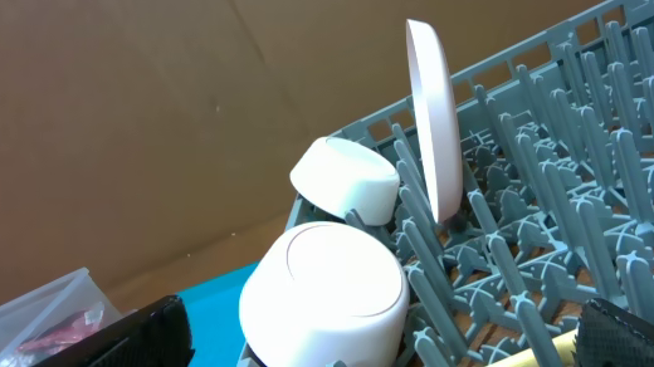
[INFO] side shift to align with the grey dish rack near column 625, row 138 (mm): right by 161
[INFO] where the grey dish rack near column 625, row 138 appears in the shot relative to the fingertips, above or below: above
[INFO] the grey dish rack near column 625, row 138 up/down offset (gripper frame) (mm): down by 22
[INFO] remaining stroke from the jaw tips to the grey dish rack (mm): 183
